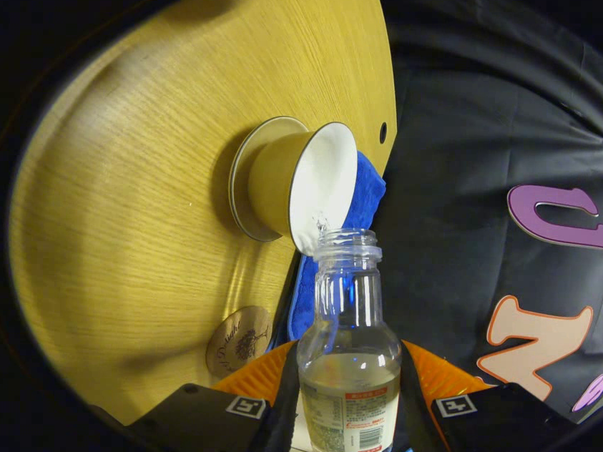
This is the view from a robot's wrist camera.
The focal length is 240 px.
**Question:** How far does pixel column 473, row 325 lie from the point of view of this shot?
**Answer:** Pixel column 473, row 325 sits 31.1 centimeters from the camera.

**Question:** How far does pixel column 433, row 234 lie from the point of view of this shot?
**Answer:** Pixel column 433, row 234 sits 44.2 centimeters from the camera.

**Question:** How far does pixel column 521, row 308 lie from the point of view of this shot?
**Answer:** Pixel column 521, row 308 sits 25.9 centimeters from the camera.

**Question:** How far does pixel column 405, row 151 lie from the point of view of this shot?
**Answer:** Pixel column 405, row 151 sits 57.7 centimeters from the camera.

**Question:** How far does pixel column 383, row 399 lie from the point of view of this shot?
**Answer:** Pixel column 383, row 399 sits 7.4 centimeters from the camera.

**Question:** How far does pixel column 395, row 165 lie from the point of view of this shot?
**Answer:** Pixel column 395, row 165 sits 57.3 centimeters from the camera.

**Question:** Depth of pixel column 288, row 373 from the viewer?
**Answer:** The distance between the lens and pixel column 288, row 373 is 8.9 centimeters.

